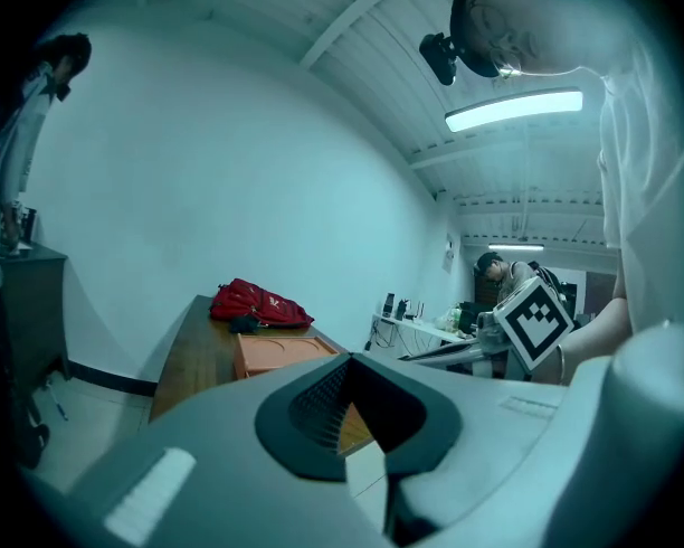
The range from the camera to point (387, 338) is 1.73 m.
Subtracting the depth of point (325, 330) from that of point (429, 282) gives 0.98 m.
Of point (494, 248) and point (209, 210), the one sitting further away is point (494, 248).
The distance from the camera to point (250, 217) comes out to 0.93 m.
